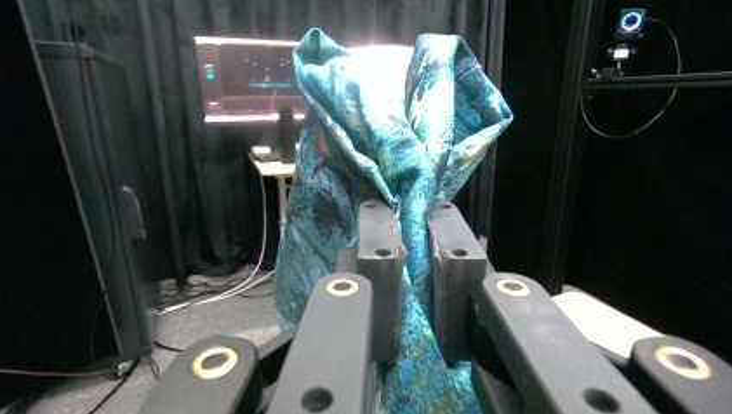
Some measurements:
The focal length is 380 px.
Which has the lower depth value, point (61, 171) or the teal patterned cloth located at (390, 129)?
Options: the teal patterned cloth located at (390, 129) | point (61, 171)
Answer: the teal patterned cloth located at (390, 129)
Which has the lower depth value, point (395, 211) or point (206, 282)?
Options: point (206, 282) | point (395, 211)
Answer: point (395, 211)
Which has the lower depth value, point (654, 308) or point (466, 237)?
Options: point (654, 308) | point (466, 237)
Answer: point (466, 237)
